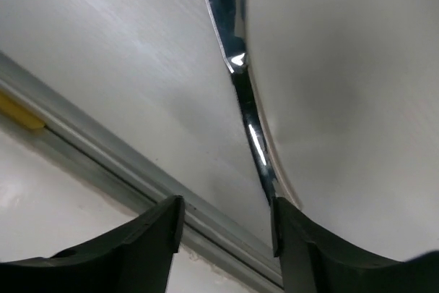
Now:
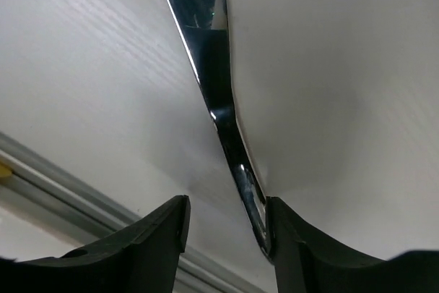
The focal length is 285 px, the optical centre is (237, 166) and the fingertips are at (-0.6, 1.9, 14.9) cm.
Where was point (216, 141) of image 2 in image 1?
[231, 93]
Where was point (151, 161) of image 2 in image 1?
[173, 114]
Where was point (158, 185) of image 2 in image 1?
[176, 138]
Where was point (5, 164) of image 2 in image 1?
[38, 118]
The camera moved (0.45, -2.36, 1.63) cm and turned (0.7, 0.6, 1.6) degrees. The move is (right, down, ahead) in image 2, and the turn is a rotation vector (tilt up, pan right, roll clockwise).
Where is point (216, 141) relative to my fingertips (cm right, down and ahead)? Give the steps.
Same point in image 1: (231, 93)
Lens distortion: small
Without the rotation = (231, 93) rotated by (-0.7, -0.6, -1.6) degrees = (226, 97)
Parallax in y = 97 − 141 = -44 px
Pixels from centre = 97 − 166 = -69 px
Depth = (focal length × move down − pixels from centre × move ahead) ÷ parallax = (285 × (-2.36) − (-69) × 1.63) ÷ (-44) = (-672.6 − (-112.47)) ÷ (-44) = -560.13 ÷ (-44) = 12.7 cm
Right of the camera = (x − centre x) × depth ÷ focal length = (216 − 237) × 12.7 ÷ 285 = -0.9 cm
Down from the camera = (y − centre y) × depth ÷ focal length = (141 − 166) × 12.7 ÷ 285 = -1.1 cm
Offset = (right, down, depth) − fingertips = (-0.9, -1.1, 12.7) − (-0.6, 1.9, 14.9) = (-0.3, -3.0, -2.2) cm
Between the fingers? no
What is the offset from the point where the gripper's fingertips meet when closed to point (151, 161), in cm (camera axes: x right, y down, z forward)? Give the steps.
Same point in image 1: (173, 114)
Lens distortion: small
Without the rotation = (173, 114) rotated by (-0.7, -0.6, -1.6) degrees = (169, 119)
Parallax in y = 119 − 161 = -42 px
Pixels from centre = 119 − 166 = -47 px
Depth = (focal length × move down − pixels from centre × move ahead) ÷ parallax = (285 × (-2.36) − (-47) × 1.63) ÷ (-42) = (-672.6 − (-76.61)) ÷ (-42) = -595.99 ÷ (-42) = 14.2 cm
Right of the camera = (x − centre x) × depth ÷ focal length = (151 − 237) × 14.2 ÷ 285 = -4.3 cm
Down from the camera = (y − centre y) × depth ÷ focal length = (161 − 166) × 14.2 ÷ 285 = -0.2 cm
Offset = (right, down, depth) − fingertips = (-4.3, -0.2, 14.2) − (-0.6, 1.9, 14.9) = (-3.7, -2.1, -0.7) cm
Between the fingers? no
